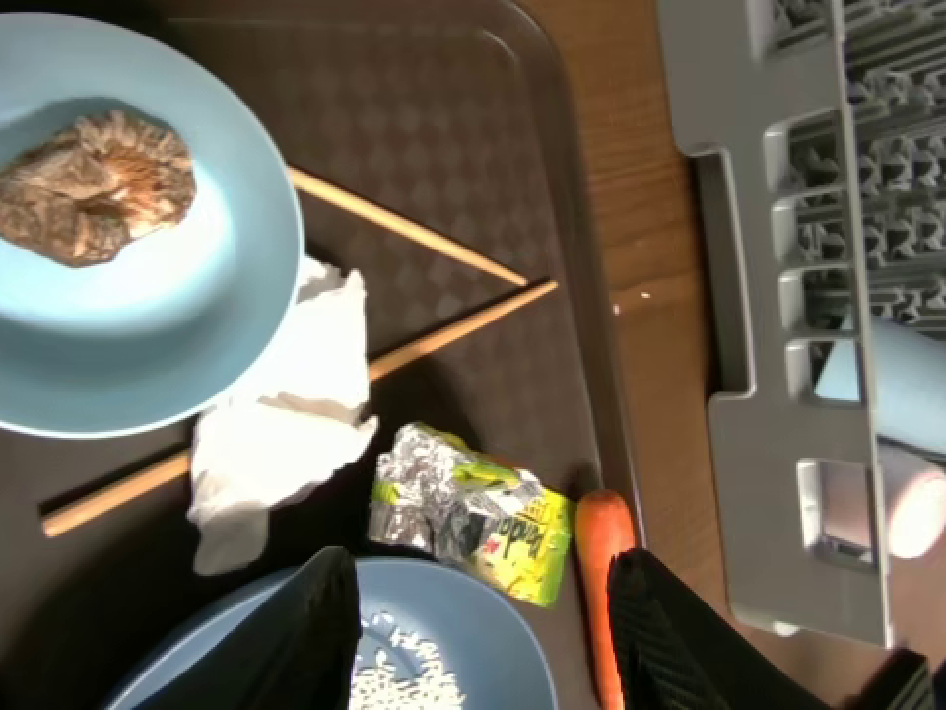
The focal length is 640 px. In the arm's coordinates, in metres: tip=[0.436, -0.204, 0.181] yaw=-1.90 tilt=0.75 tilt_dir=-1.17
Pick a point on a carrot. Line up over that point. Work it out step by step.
Carrot: pixel (604, 515)
Where the gripper would land: (229, 456)
Error right in the image ≈ 0.186 m
Error up in the image ≈ -0.044 m
Image right, in the arm's axes = (cos(yaw), sin(yaw)) = (cos(-1.90), sin(-1.90)) = (-0.323, -0.946)
Image up, in the arm's axes = (-sin(yaw), cos(yaw)) = (0.946, -0.323)
Move = error right × image right + error up × image up = 0.186 × (-0.323, -0.946) + (-0.044) × (0.946, -0.323) = (-0.102, -0.162) m
Goal = tip + move = (0.436, -0.204) + (-0.102, -0.162) = (0.334, -0.366) m
Length of the move = √((-0.102)² + (-0.162)²) = 0.191 m
Lined up to begin with (within 0.02 m)? 0.191 ≥ 0.02, so no
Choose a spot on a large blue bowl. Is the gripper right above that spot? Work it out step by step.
Large blue bowl: pixel (81, 354)
Where the gripper would land: (229, 456)
Error right in the image ≈ -0.044 m
Error up in the image ≈ 0.035 m
Image right, in the arm's axes = (cos(yaw), sin(yaw)) = (cos(-1.90), sin(-1.90)) = (-0.323, -0.946)
Image up, in the arm's axes = (-sin(yaw), cos(yaw)) = (0.946, -0.323)
Move = error right × image right + error up × image up = -0.044 × (-0.323, -0.946) + 0.035 × (0.946, -0.323) = (0.047, 0.030) m
Goal = tip + move = (0.436, -0.204) + (0.047, 0.030) = (0.483, -0.174) m
Length of the move = √(0.047² + 0.030²) = 0.056 m
Lined up (within 0.02 m)? 0.056 ≥ 0.02, so no
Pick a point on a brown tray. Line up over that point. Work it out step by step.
Brown tray: pixel (406, 95)
Where the gripper would land: (229, 456)
Error right in the image ≈ 0.079 m
Error up in the image ≈ 0.155 m
Image right, in the arm's axes = (cos(yaw), sin(yaw)) = (cos(-1.90), sin(-1.90)) = (-0.323, -0.946)
Image up, in the arm's axes = (-sin(yaw), cos(yaw)) = (0.946, -0.323)
Move = error right × image right + error up × image up = 0.079 × (-0.323, -0.946) + 0.155 × (0.946, -0.323) = (0.121, -0.125) m
Goal = tip + move = (0.436, -0.204) + (0.121, -0.125) = (0.557, -0.329) m
Length of the move = √(0.121² + (-0.125)²) = 0.174 m
Lined up to begin with (within 0.02 m)? 0.174 ≥ 0.02, so no
